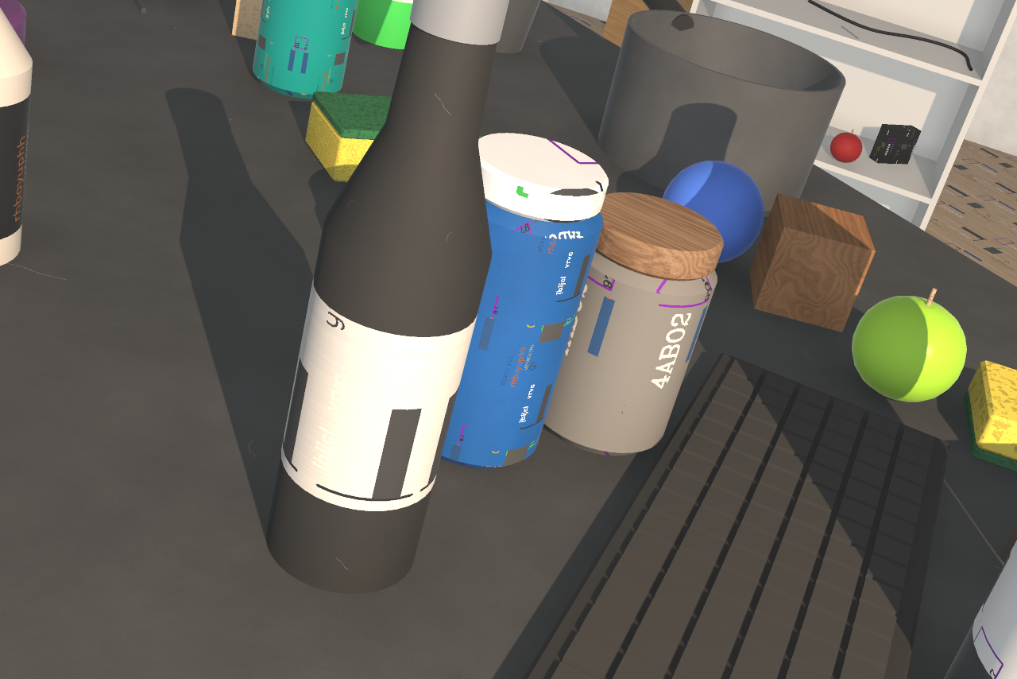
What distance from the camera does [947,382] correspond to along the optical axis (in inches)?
28.70

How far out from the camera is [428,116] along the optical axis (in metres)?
0.423

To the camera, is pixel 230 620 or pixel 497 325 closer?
pixel 230 620

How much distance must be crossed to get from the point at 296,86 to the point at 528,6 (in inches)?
11.58

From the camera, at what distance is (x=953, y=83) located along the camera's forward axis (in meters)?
2.731

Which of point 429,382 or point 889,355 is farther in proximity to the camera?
point 889,355

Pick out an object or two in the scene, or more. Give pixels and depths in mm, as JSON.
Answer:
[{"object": "jar", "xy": [635, 325], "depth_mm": 587}, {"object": "pot", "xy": [714, 108], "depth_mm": 926}]

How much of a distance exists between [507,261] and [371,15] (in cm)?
61.8

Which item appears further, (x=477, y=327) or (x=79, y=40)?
(x=79, y=40)

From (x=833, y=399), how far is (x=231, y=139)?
41.9 cm

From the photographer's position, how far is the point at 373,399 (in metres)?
0.457

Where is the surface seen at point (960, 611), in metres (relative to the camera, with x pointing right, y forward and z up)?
(0.202, 0.585, -0.122)

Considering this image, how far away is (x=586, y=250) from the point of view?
1.798 ft

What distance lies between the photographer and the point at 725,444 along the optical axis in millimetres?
632

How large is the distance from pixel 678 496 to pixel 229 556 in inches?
7.84

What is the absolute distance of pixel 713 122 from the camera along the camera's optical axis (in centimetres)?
93.0

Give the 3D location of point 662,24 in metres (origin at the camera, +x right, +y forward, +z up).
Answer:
(0.123, 1.045, 0.251)

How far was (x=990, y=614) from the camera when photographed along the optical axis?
0.491 metres
